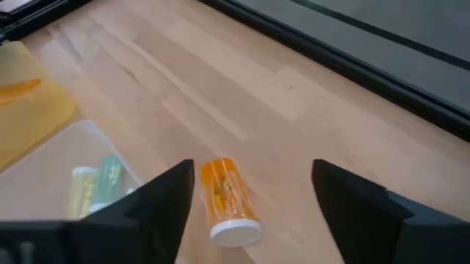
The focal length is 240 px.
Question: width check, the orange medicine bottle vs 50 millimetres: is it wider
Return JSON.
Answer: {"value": false}

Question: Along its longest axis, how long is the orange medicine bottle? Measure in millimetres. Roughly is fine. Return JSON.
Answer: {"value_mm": 84}

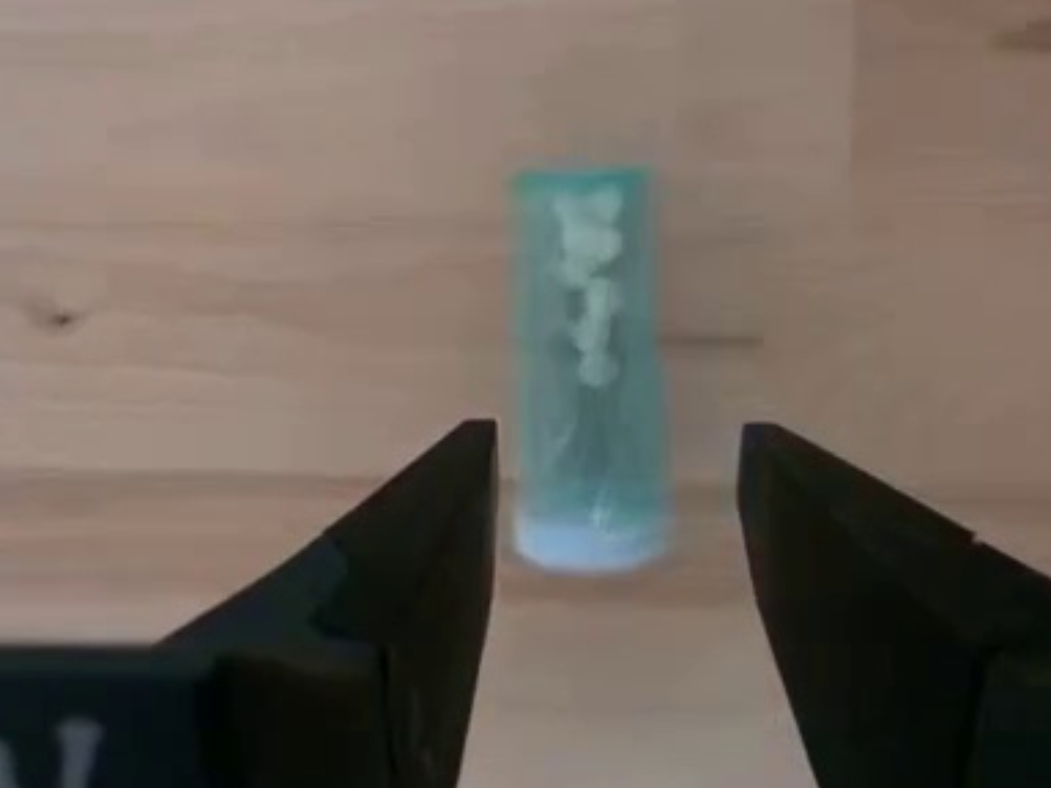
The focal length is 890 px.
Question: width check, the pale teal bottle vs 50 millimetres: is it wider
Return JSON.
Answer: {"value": false}

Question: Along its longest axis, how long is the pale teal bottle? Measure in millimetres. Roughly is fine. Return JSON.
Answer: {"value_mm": 70}

